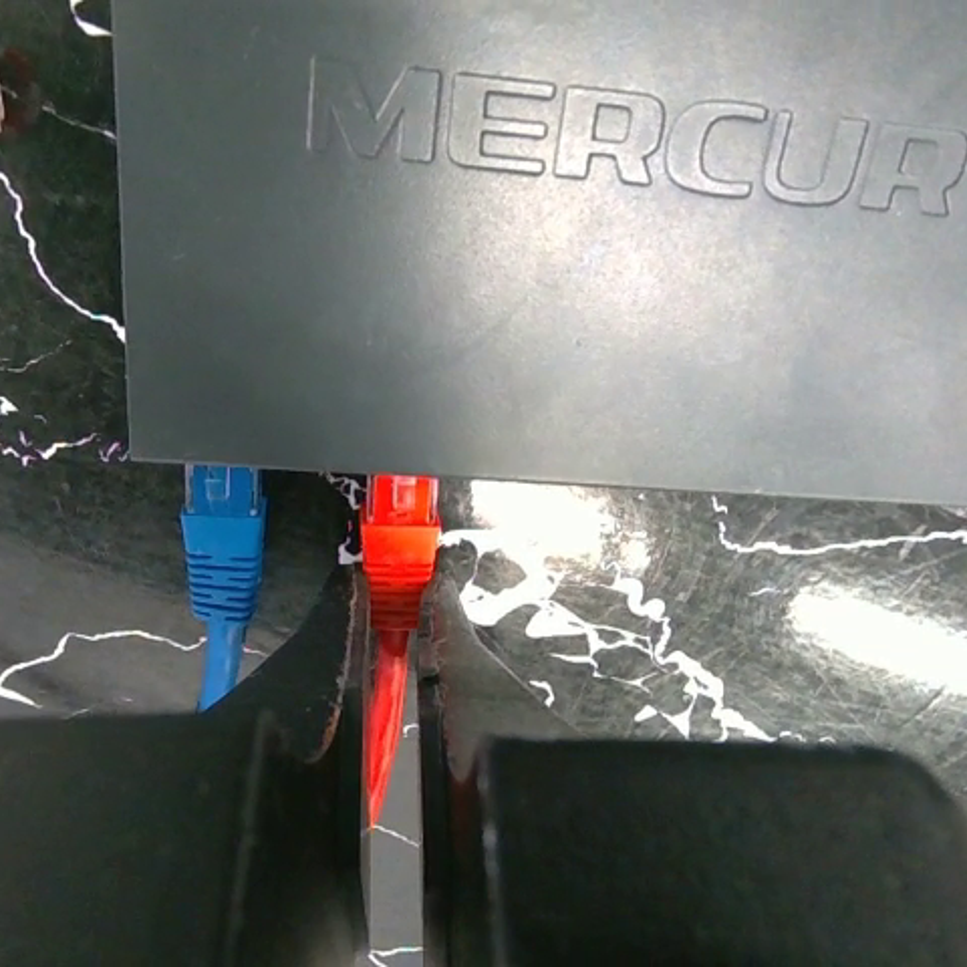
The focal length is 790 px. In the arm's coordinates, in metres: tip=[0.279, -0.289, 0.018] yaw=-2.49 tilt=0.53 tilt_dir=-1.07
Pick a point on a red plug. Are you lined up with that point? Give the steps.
Red plug: pixel (399, 514)
Spot straight below the gripper: (399, 592)
Offset right in the picture ≈ 0.000 m
Offset up in the picture ≈ 0.019 m
Picture right, in the arm's axes = (cos(yaw), sin(yaw)) = (cos(-2.49), sin(-2.49)) = (-0.795, -0.606)
Picture up, in the arm's axes = (-sin(yaw), cos(yaw)) = (0.606, -0.795)
Move = offset right × picture right + offset up × picture up = 0.000 × (-0.795, -0.606) + 0.019 × (0.606, -0.795) = (0.012, -0.015) m
Goal = tip + move = (0.279, -0.289) + (0.012, -0.015) = (0.291, -0.304) m
Length of the move = √(0.012² + (-0.015)²) = 0.019 m
Lined up (within 0.02 m)? 0.019 < 0.02, so yes
